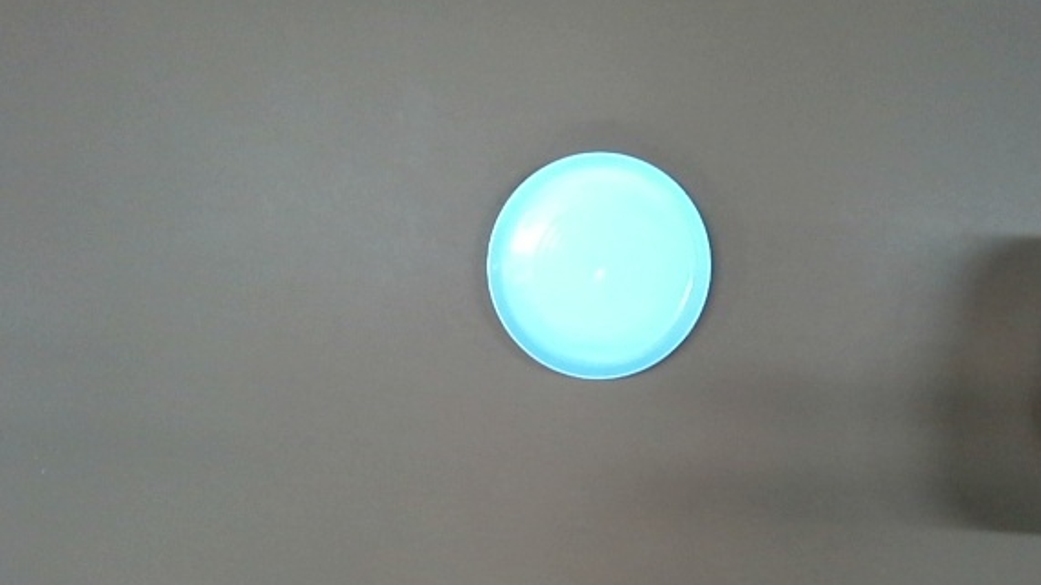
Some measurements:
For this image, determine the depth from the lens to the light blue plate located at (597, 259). approximately 24 inches
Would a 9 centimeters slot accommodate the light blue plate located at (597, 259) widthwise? no
